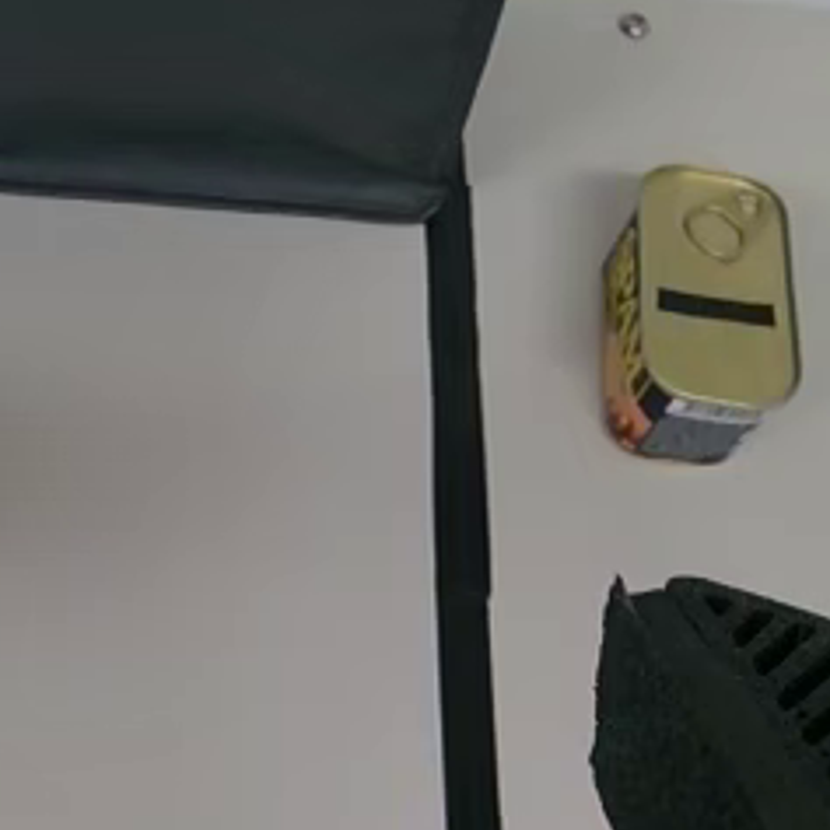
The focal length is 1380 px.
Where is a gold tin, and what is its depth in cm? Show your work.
Pixel: (702, 327)
Endpoints: (700, 169), (700, 460)
Apparent size = 460 - 169 = 291 px
True size ≈ 10.7 cm
Distance from the camera = focal length · true size / apparent size = 1380 · 10.7 / 291 = 50.7 cm
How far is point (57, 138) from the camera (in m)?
0.516
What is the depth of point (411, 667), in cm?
46.4
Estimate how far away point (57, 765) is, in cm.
44.2
